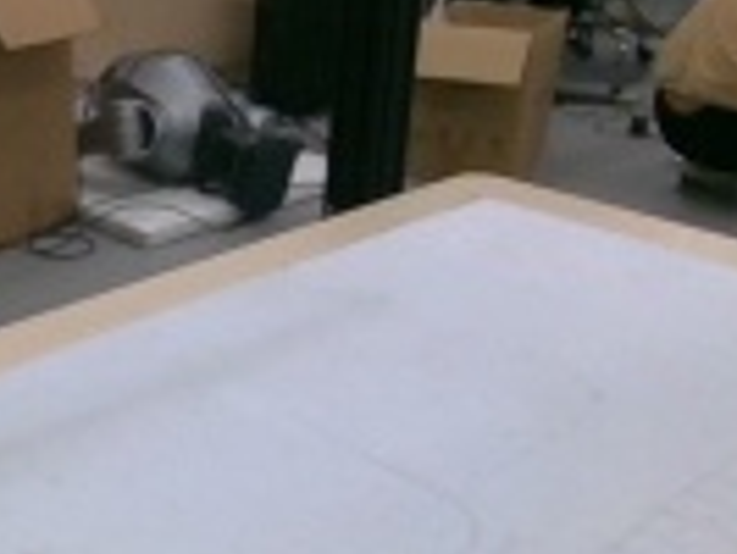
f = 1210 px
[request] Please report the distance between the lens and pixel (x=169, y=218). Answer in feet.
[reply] around 8.4 feet
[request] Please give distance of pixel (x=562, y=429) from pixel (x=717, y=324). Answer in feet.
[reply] around 0.5 feet
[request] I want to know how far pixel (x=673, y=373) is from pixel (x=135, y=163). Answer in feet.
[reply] around 7.4 feet
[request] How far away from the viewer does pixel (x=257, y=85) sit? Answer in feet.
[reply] around 11.5 feet
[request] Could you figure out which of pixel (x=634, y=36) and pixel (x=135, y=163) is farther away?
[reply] pixel (x=634, y=36)
